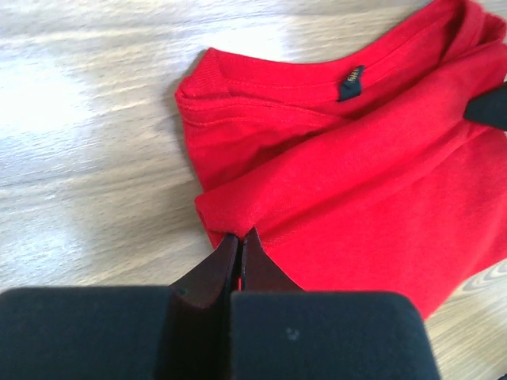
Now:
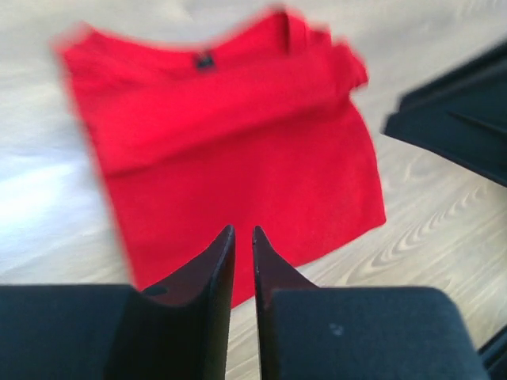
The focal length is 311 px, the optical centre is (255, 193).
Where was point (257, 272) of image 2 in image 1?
on the gripper
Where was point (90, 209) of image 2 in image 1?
hidden
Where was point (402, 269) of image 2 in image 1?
[485, 295]
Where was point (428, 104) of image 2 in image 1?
moved
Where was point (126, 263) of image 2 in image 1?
hidden
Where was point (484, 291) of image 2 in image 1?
out of view
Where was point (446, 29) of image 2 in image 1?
out of view
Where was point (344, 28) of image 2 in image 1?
out of view
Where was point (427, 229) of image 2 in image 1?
out of view
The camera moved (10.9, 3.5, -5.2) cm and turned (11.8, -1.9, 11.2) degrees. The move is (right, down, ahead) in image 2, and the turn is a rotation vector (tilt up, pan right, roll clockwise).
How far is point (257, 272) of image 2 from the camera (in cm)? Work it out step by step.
In image 1: it moves with the camera, so can't triangulate
Estimated depth ≈ 8.9 cm
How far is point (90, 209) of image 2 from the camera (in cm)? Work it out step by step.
In image 1: hidden, so can't triangulate
Estimated depth ≈ 22.0 cm
